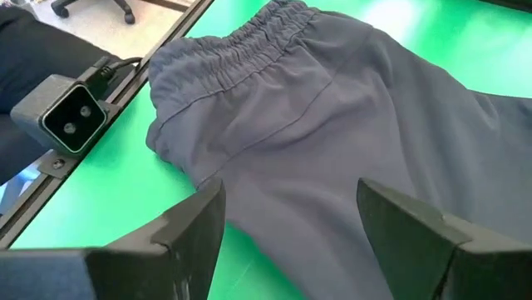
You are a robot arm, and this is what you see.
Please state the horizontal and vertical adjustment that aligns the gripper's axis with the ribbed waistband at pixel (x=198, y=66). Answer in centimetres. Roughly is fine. 6 cm left, 4 cm up
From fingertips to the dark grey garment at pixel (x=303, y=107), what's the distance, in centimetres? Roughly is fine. 12 cm
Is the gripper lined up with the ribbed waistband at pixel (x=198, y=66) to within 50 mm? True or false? False
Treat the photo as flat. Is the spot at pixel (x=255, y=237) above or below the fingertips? Below
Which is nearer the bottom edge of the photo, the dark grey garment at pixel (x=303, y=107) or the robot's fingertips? The robot's fingertips
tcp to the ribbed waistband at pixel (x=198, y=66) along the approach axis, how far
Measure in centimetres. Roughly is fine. 10 cm
